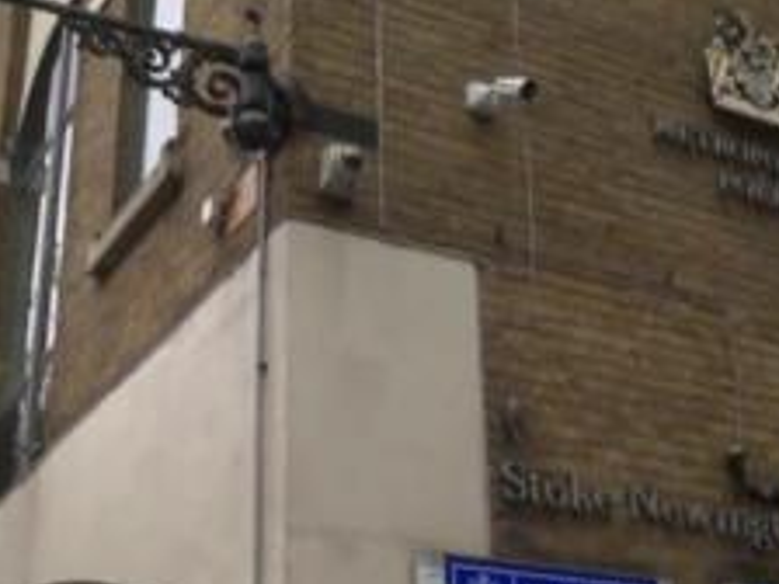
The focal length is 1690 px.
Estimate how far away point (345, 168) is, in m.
6.895
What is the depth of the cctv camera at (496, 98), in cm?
740.0
